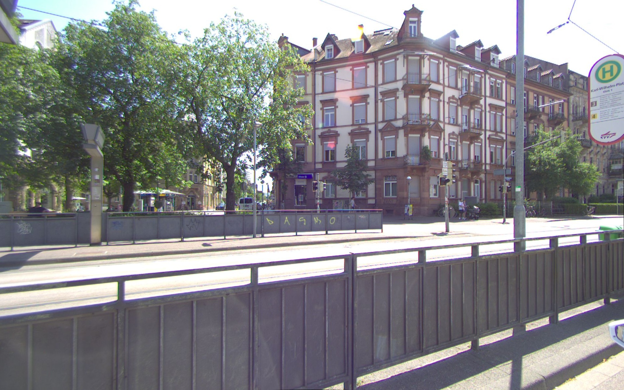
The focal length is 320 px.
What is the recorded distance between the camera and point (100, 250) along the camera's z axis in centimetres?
822

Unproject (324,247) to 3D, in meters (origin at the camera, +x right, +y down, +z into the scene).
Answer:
(0.31, 1.50, 10.00)

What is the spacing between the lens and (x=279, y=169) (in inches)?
1359

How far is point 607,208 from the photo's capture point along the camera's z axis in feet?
126

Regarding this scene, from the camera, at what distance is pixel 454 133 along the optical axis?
33.2m

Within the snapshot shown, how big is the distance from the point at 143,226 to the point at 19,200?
102 feet

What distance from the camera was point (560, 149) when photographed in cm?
3306

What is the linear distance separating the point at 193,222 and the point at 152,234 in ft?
4.23

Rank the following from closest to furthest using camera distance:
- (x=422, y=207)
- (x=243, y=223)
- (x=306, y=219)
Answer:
(x=243, y=223)
(x=306, y=219)
(x=422, y=207)

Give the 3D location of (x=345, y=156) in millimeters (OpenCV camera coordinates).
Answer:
(3273, -4118, 33446)

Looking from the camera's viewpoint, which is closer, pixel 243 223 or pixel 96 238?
pixel 96 238

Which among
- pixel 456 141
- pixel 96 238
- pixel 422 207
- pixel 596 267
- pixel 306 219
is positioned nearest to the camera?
pixel 596 267

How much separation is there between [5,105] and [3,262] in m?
12.9

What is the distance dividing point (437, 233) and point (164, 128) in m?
16.4

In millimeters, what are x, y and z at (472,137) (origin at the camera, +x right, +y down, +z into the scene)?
(17081, -6179, 34602)

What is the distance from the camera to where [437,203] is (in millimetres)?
30585

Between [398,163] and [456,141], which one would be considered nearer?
[398,163]

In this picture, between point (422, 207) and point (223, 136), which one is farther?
point (422, 207)

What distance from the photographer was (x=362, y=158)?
95.0 feet

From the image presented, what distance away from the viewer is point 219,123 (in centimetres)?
1970

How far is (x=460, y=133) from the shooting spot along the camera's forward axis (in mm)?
33169

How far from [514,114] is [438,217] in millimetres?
24685

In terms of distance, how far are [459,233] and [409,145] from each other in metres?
17.9
